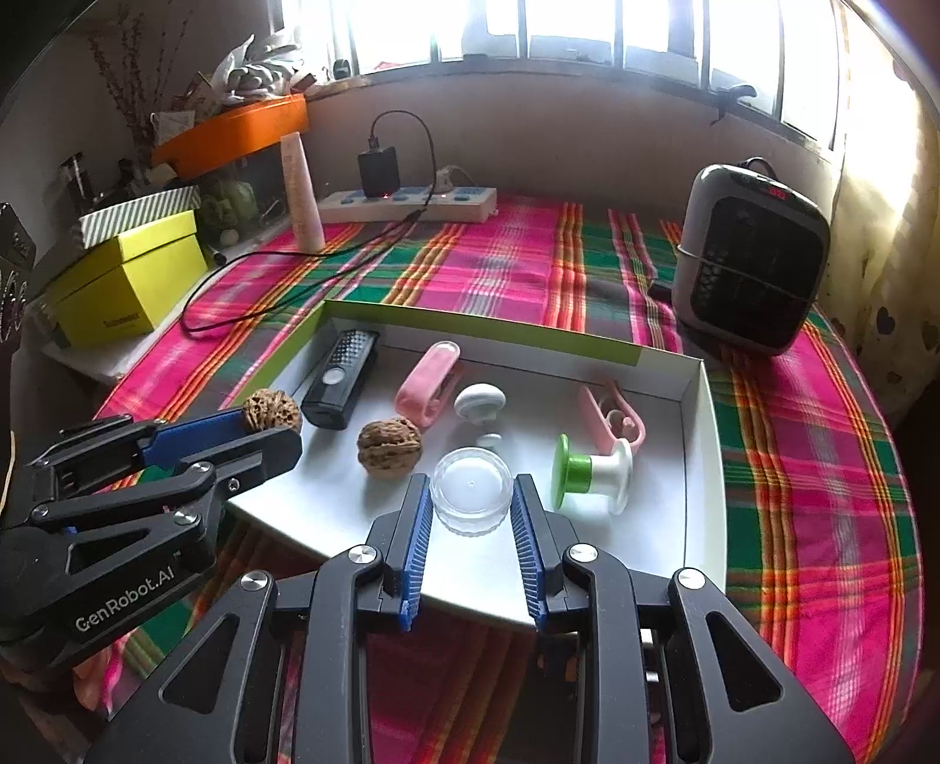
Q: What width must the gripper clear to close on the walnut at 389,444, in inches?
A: 1.2
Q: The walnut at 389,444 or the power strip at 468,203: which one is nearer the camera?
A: walnut
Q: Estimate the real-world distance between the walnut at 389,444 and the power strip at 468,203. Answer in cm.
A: 32.8
